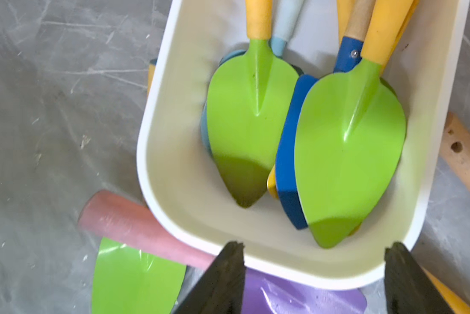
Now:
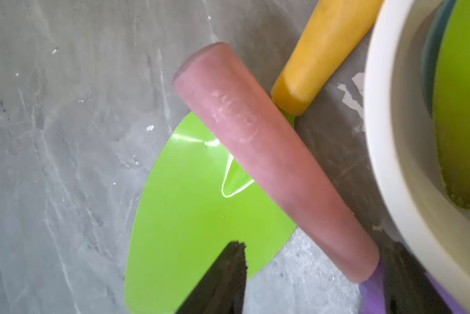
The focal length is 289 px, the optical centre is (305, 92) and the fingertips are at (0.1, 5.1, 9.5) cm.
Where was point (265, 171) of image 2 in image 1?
[144, 243]
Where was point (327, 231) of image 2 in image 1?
[191, 255]
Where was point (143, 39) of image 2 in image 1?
[62, 206]
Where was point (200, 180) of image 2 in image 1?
[126, 271]
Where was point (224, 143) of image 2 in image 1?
[120, 240]
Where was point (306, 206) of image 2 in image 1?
[174, 249]
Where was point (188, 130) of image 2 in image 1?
[106, 245]
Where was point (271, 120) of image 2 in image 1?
[138, 216]
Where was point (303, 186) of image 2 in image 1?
[167, 240]
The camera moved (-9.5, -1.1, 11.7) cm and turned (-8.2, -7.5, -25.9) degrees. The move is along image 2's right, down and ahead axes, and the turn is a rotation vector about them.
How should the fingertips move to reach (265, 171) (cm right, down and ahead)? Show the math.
Same point in image 1: (144, 243)
Lens distortion: small
With the camera's turn undone = (144, 243) rotated by (8.2, 7.5, 25.9) degrees = (160, 120)
Shift in x = 160 − 265 = -105 px
Pixels from centre = 160 − 305 = -145 px
Depth = (focal length × move right − pixels from centre × move ahead) / shift = (289 × (-9.5) − (-145) × 11.7) / (-105) = (-2745.5 − (-1696.5)) / (-105) = -1049 / (-105) = 10.0 cm
Right of the camera ≈ -1.4 cm
Down from the camera ≈ 2.5 cm
Offset = (right, down, depth) − fingertips = (-1.4, 2.5, 10.0) − (0.1, 5.1, 9.5) = (-1.5, -2.6, 0.5) cm
Between the fingers? no
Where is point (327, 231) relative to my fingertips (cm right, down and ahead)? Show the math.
Same point in image 1: (191, 255)
Lens distortion: small
With the camera's turn undone = (191, 255) rotated by (8.2, 7.5, 25.9) degrees = (192, 149)
Shift in x = 192 − 327 = -135 px
Pixels from centre = 192 − 305 = -113 px
Depth = (focal length × move right − pixels from centre × move ahead) / shift = (289 × (-9.5) − (-113) × 11.7) / (-135) = (-2745.5 − (-1322.1)) / (-135) = -1423.4 / (-135) = 10.5 cm
Right of the camera ≈ 0.8 cm
Down from the camera ≈ 4.7 cm
Offset = (right, down, depth) − fingertips = (0.8, 4.7, 10.5) − (0.1, 5.1, 9.5) = (0.7, -0.4, 1.0) cm
Between the fingers? maybe
